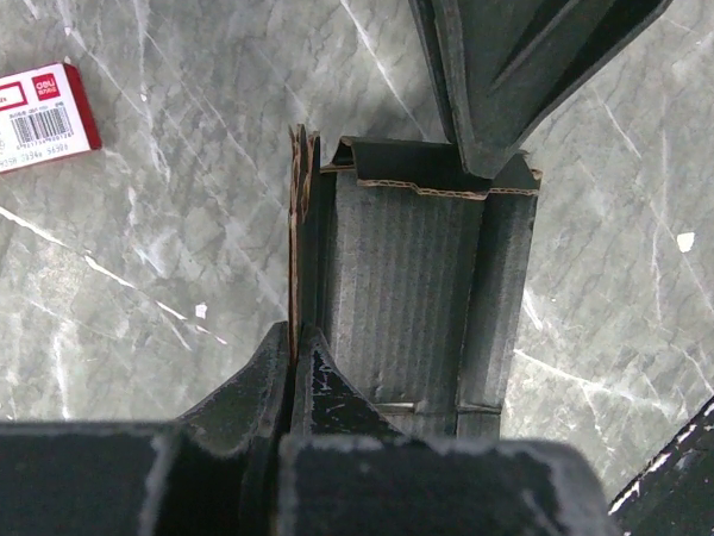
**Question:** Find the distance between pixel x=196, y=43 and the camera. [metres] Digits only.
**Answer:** 0.226

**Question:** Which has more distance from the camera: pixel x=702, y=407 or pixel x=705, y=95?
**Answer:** pixel x=702, y=407

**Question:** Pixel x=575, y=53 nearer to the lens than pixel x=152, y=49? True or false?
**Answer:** true

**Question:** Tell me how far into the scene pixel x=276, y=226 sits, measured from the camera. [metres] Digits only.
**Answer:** 0.250

